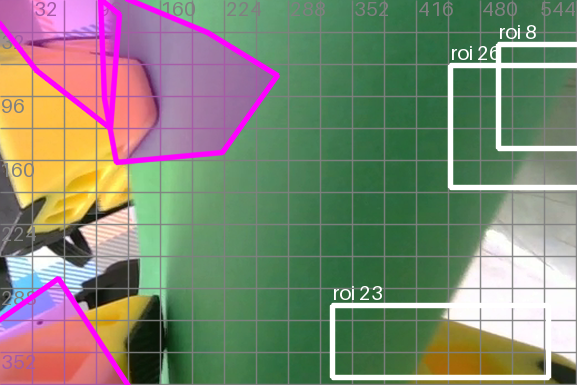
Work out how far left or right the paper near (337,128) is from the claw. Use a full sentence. The lateral move that lines the hand up with the paper near (337,128) is 1.0 cm to the right.
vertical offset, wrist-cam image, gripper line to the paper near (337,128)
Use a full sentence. Relative to where the jaws point in the wrist view, the paper near (337,128) is 5.2 cm up.
